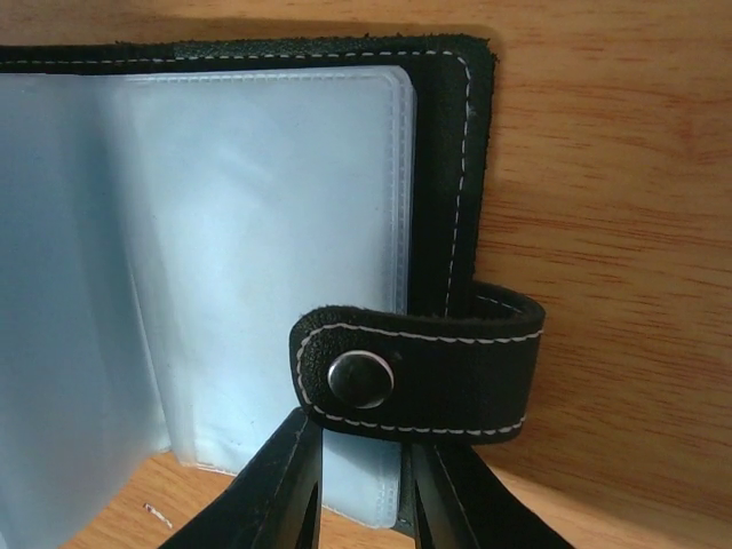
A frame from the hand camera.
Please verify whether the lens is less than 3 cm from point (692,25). no
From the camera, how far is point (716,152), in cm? 6.4 cm
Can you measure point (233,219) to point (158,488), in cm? 11.0 cm
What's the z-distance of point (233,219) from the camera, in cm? 9.1 cm
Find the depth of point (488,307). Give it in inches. 3.1 in
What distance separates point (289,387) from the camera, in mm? 101 mm
